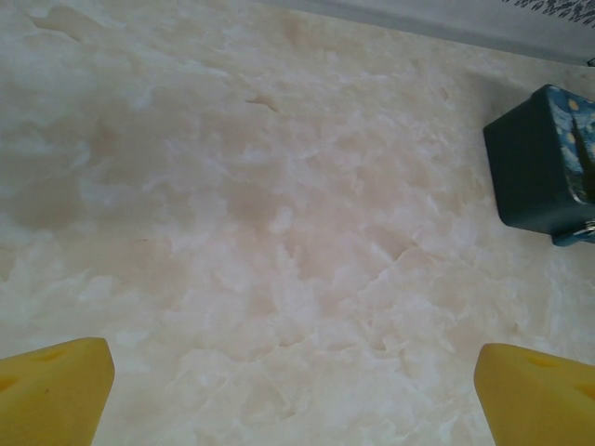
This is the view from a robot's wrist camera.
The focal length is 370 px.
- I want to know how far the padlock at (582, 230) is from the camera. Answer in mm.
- Roughly 375 mm.
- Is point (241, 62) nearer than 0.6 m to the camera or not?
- Yep.
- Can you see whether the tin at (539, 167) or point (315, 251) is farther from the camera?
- The more distant is the tin at (539, 167).
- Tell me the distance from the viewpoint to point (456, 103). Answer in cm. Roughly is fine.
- Around 42 cm.
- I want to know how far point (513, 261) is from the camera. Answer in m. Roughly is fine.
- Estimated at 0.37 m.
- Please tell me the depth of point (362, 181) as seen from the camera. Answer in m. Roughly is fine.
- 0.33 m, roughly.
